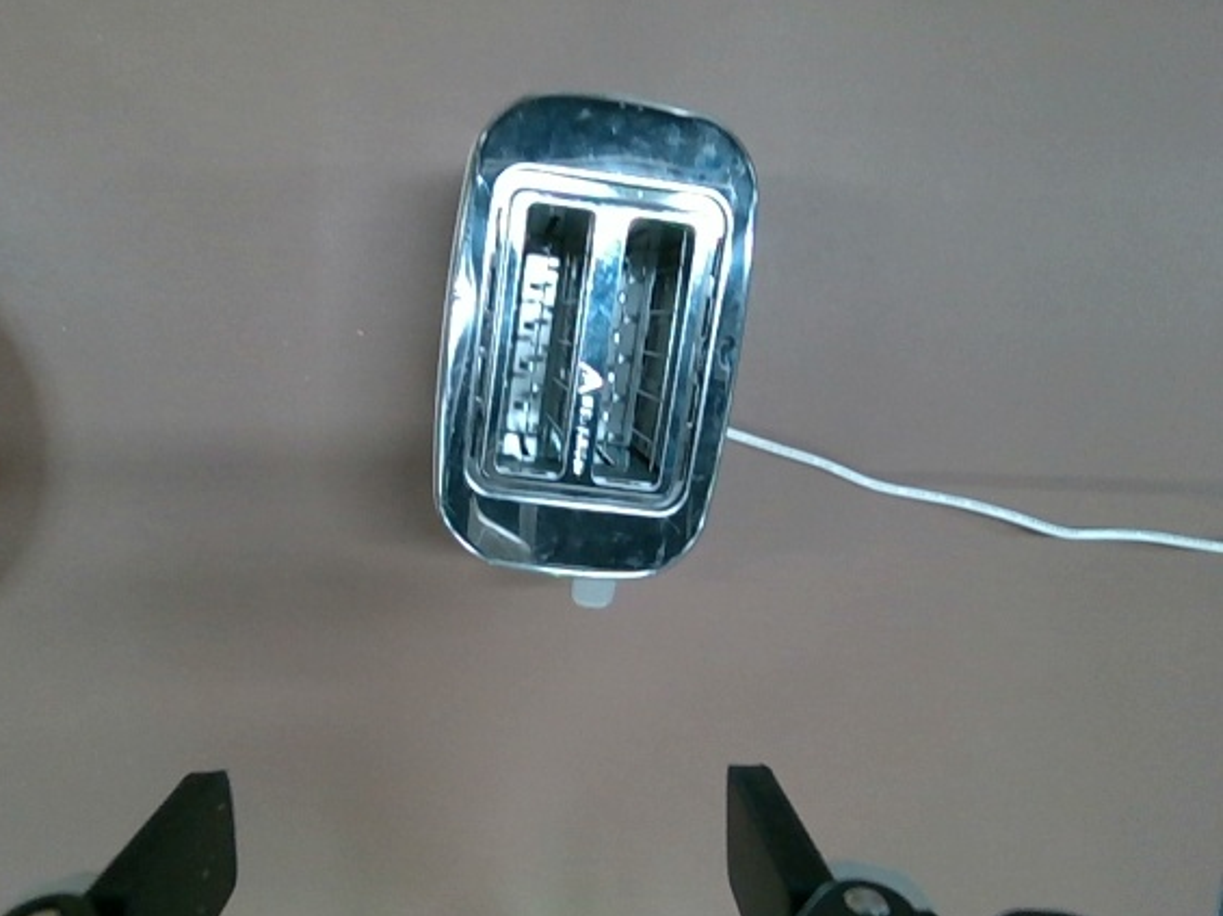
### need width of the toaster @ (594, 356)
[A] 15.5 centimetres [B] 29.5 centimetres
A

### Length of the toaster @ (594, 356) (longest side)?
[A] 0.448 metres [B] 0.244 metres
B

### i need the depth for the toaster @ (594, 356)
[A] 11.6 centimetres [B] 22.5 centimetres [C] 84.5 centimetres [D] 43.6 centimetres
D

